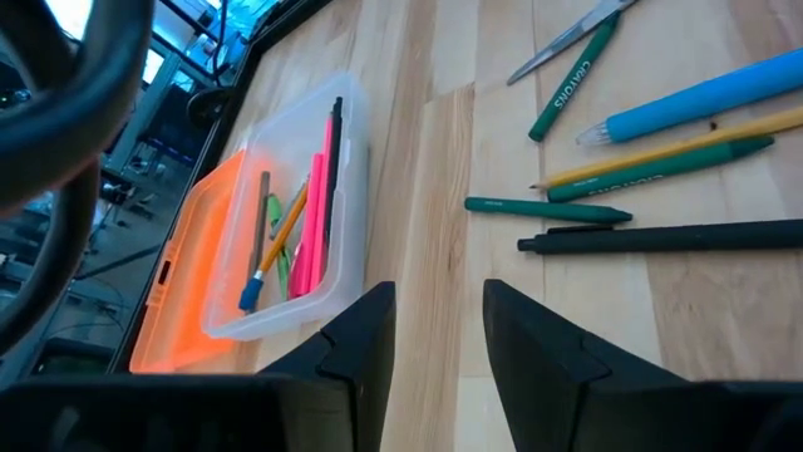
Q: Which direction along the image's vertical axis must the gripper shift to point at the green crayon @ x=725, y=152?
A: up
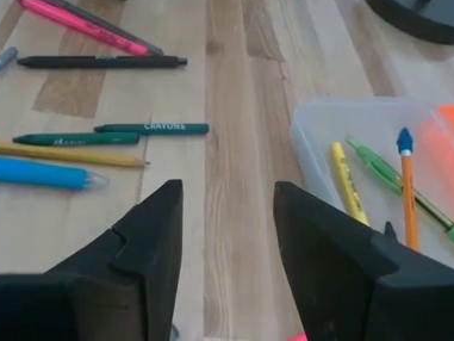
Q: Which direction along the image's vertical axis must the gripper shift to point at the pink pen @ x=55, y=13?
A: up
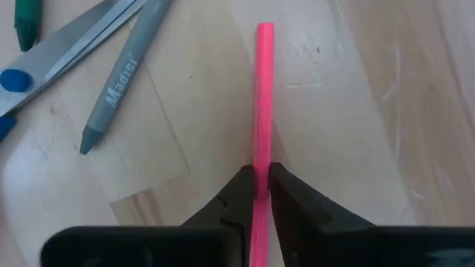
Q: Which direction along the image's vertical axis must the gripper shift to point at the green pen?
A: up
